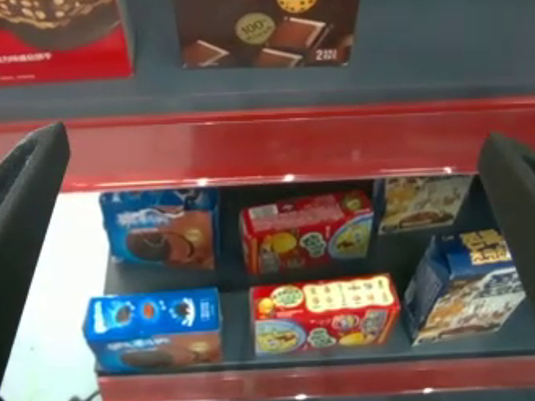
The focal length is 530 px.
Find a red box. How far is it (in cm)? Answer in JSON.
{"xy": [304, 232], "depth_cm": 62.4}
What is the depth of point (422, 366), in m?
0.592
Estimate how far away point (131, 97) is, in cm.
28.3
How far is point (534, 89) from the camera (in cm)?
27.4
